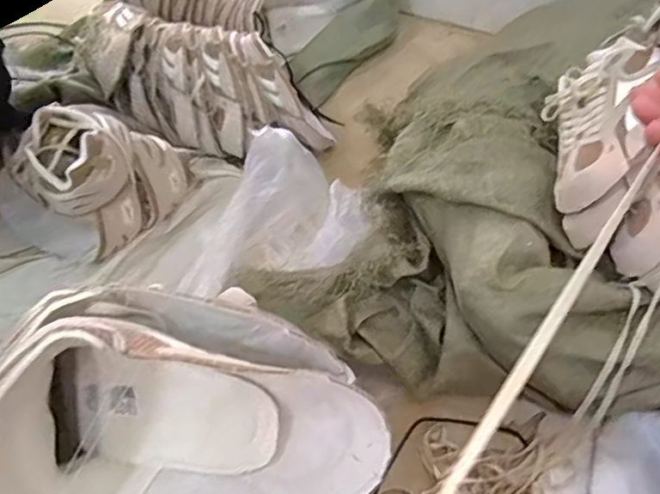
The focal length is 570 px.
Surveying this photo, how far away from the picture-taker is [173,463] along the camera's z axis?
382mm

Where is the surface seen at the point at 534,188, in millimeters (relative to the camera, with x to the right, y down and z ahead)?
(259, -74, 717)

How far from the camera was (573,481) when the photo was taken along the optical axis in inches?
27.52

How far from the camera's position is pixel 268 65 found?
1.006m

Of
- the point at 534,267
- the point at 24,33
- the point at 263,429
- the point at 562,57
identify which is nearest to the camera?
the point at 263,429

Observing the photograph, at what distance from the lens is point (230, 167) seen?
3.387 ft

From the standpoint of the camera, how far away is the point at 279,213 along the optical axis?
3.104ft

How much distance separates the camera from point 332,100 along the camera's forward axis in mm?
1175

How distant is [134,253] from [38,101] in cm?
39.4

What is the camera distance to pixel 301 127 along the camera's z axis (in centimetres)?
101.2

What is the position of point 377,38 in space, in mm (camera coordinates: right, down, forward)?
(95, -418, 1136)

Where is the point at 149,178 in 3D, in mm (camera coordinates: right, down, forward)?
(-287, -109, 902)

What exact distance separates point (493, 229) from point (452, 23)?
0.738 m

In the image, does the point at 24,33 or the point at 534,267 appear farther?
the point at 24,33

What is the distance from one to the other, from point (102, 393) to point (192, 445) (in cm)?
7.7

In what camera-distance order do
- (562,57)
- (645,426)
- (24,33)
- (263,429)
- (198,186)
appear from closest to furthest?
1. (263,429)
2. (645,426)
3. (562,57)
4. (198,186)
5. (24,33)

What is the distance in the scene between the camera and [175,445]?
1.265 feet

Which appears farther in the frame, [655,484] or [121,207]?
[121,207]

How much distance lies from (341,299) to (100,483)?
0.450 meters

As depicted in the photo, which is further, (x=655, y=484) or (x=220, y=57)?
(x=220, y=57)

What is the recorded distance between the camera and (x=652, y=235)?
626 mm

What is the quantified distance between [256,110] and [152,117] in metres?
0.189

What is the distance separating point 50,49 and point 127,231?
0.615m
